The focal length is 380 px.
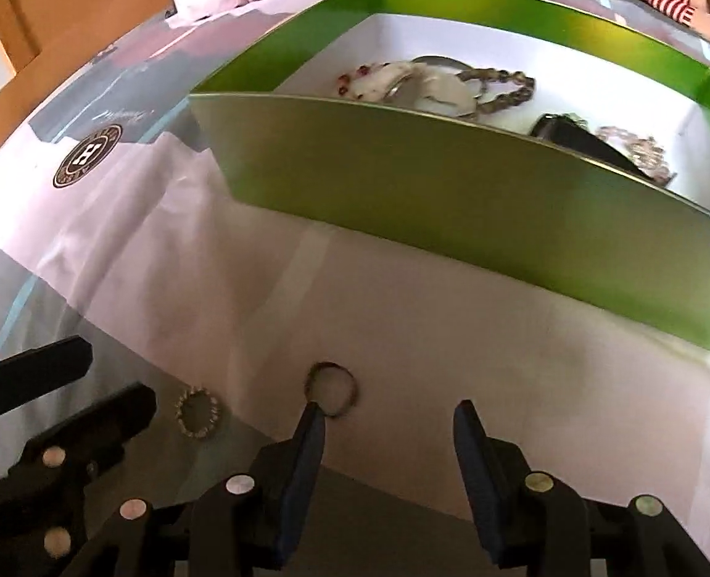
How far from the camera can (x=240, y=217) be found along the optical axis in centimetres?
19.2

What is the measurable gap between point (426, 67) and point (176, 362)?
0.21m

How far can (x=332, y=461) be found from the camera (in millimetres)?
126

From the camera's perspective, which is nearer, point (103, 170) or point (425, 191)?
point (425, 191)

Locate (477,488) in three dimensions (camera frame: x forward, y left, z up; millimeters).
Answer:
(80, -29, -49)

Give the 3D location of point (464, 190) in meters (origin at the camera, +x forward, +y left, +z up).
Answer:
(0.128, -0.038, 0.035)

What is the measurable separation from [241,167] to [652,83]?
0.948 feet

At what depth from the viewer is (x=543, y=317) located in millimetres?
144

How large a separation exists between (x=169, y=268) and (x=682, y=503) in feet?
0.87

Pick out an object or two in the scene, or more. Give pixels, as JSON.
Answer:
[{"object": "dark ring", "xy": [332, 389]}]

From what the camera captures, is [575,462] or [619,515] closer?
[619,515]

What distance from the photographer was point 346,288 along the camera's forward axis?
0.16 m

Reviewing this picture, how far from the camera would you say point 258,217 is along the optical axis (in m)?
0.19

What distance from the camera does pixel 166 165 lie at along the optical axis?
0.23 meters

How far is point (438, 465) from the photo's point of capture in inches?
4.75

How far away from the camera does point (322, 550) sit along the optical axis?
109 millimetres

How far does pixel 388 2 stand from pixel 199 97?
0.653 ft

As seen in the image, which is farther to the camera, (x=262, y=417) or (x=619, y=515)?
(x=262, y=417)
